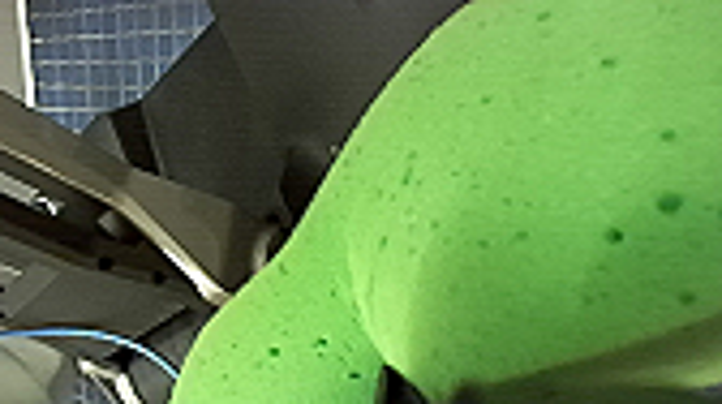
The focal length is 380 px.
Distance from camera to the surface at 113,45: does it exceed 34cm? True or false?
True.

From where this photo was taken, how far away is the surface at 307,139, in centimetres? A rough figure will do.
Approximately 33cm.

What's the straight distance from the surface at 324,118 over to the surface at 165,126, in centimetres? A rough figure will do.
Approximately 24cm.

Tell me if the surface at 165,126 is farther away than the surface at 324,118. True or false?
True.

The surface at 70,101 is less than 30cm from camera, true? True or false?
False.

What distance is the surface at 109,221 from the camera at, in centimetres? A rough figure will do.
Approximately 24cm.

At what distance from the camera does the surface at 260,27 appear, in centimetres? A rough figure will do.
Approximately 34cm.

